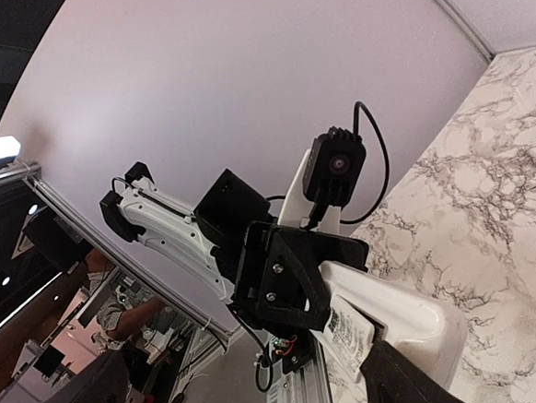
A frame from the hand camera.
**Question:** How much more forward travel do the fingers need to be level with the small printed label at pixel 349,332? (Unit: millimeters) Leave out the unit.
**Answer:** 26

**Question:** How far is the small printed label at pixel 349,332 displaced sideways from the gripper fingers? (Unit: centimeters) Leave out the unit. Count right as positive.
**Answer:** 4.5

